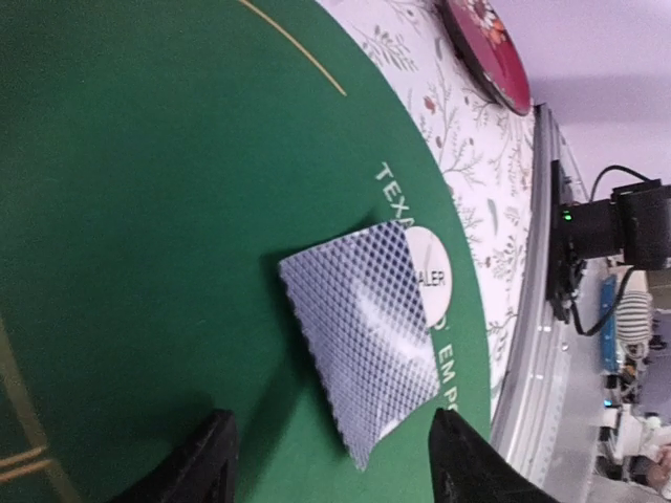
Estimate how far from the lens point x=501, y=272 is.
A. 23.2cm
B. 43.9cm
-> A
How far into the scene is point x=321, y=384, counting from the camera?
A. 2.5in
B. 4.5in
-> B
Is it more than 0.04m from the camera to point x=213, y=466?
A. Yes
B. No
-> A
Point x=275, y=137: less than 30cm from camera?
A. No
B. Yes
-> B
